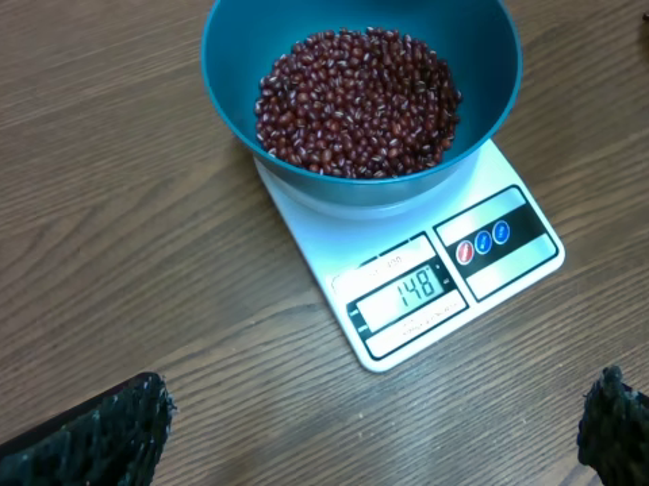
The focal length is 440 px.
Scanning this image left to right, as in English, would you reach the blue bowl at (465, 27) before or after the centre?
A: before B: after
B

Looking at this photo directly, which side of the picture is the white scale at (423, 261) on, left or right?
A: left B: right
B

